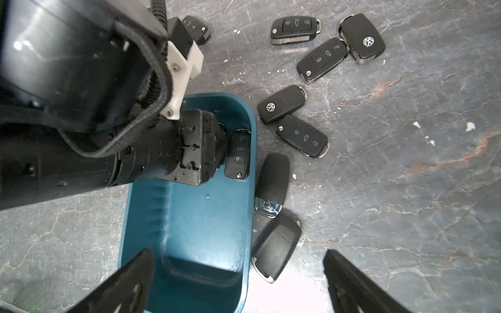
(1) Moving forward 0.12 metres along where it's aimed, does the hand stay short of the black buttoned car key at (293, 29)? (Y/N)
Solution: Y
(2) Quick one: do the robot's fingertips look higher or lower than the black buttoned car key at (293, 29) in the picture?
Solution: Lower
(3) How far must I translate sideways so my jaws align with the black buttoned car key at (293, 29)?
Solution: Right: 7.3 centimetres
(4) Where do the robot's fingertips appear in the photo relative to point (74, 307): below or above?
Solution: Above
